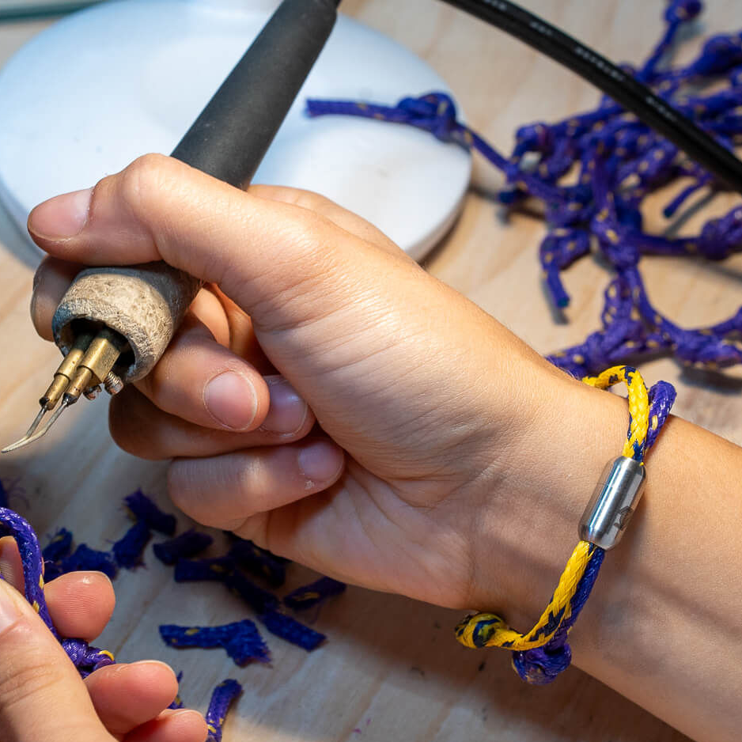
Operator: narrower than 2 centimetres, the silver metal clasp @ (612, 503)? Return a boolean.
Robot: True
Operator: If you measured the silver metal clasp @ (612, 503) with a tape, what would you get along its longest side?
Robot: The span of the silver metal clasp @ (612, 503) along its longest direction is 1.8 centimetres.
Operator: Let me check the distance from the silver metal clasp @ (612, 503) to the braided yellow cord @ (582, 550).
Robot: The 3D distance between the silver metal clasp @ (612, 503) and the braided yellow cord @ (582, 550) comes to 1.1 centimetres.
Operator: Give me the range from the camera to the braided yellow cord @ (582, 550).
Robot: Seen from the camera, the braided yellow cord @ (582, 550) lies at a depth of 26.3 centimetres.
